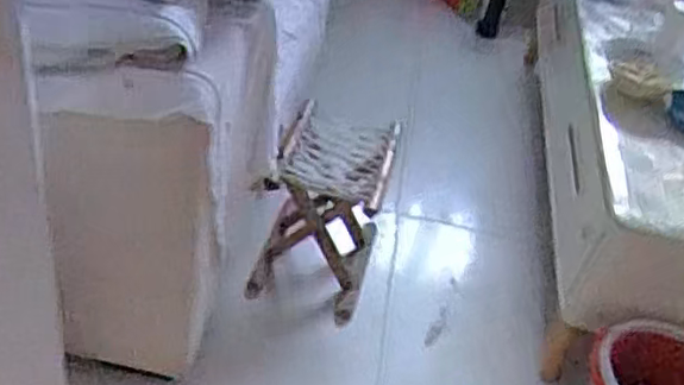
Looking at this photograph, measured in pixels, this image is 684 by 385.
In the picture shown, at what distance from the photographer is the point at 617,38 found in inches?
65.69

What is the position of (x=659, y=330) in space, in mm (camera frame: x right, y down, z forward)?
(535, 233, 1279)

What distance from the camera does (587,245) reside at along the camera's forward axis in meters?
1.393

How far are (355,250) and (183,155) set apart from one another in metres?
0.798

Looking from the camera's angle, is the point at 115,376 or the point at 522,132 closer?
the point at 115,376

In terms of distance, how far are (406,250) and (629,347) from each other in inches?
24.33

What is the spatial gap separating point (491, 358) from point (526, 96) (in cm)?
114.9

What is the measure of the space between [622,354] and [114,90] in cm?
94.3

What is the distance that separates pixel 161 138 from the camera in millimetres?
966

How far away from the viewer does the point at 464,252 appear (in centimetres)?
184.9

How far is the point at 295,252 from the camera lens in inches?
63.90

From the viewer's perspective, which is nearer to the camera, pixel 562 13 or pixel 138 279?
pixel 138 279

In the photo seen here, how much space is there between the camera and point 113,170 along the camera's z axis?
3.352 ft

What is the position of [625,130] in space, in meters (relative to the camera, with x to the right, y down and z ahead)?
(0.567, -0.125, 1.523)

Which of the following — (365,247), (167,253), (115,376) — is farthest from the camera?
(365,247)

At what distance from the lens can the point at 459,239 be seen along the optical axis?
6.206 ft

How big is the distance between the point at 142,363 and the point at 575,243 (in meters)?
0.843

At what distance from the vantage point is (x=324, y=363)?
4.887 ft

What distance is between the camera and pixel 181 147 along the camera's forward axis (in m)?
0.982

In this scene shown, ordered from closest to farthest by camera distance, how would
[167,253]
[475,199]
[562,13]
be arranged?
[167,253] < [475,199] < [562,13]

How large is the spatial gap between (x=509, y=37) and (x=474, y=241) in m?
1.044

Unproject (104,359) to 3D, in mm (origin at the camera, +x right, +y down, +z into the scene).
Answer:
(-413, 290, 1294)

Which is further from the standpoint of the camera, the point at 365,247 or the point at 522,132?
the point at 522,132
